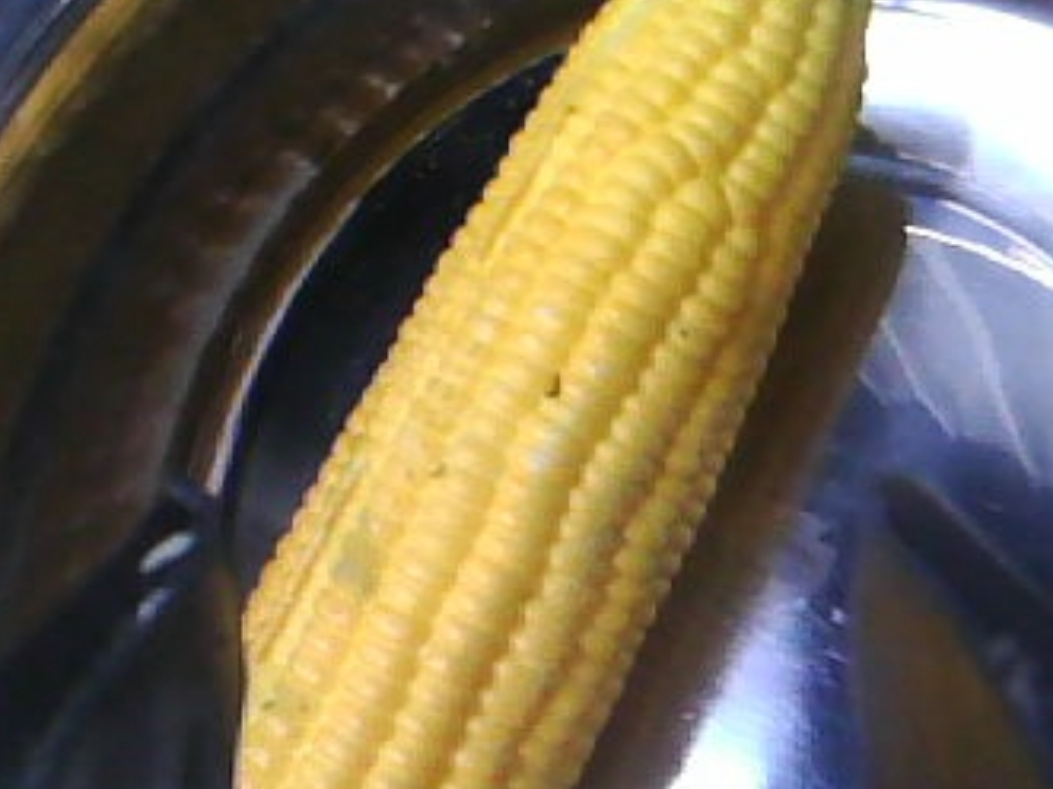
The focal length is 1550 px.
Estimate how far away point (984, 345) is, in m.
0.228
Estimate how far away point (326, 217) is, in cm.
25.2
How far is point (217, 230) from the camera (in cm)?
24.1
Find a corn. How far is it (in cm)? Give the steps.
Position in the image: (459, 596)
Edges: (371, 387), (689, 541)
Size in pixels = √((689 − 371)² + (541 − 387)²) = 353 px
Actual size ≈ 4.7 cm
Distance = focal length × actual size ÷ size in pixels = 1550 × 4.7 ÷ 353 = 20.6 cm
